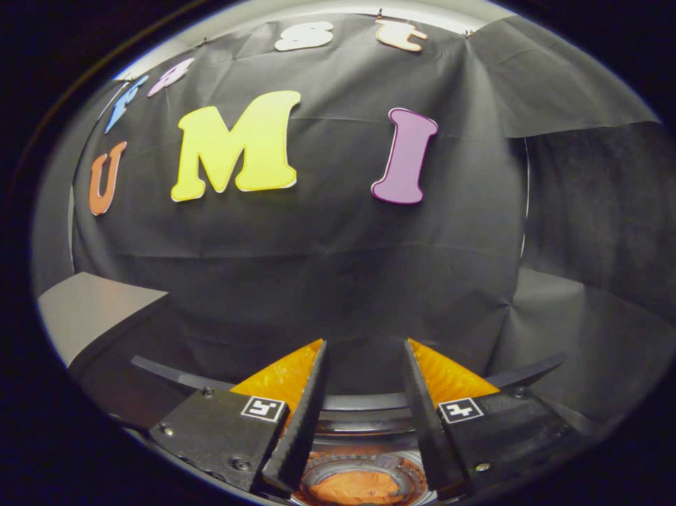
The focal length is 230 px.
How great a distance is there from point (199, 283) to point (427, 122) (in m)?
0.642

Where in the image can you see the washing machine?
[364,422]

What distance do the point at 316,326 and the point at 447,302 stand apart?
0.303 metres

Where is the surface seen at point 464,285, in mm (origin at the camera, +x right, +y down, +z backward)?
(283, 84, -450)

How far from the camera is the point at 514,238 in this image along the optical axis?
420 millimetres

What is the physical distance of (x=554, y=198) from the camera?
349 millimetres

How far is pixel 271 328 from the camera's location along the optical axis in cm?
47.7

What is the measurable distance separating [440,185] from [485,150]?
0.167 m

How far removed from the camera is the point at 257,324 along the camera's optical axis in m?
0.475

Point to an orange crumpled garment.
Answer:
(359,487)

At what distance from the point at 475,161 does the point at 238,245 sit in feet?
1.793

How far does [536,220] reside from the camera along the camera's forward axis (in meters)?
0.393

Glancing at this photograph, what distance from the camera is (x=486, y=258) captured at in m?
0.435

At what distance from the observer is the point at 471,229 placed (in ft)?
1.396

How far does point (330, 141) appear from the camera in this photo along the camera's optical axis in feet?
1.257

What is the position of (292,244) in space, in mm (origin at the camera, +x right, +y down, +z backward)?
(-90, -19, -437)
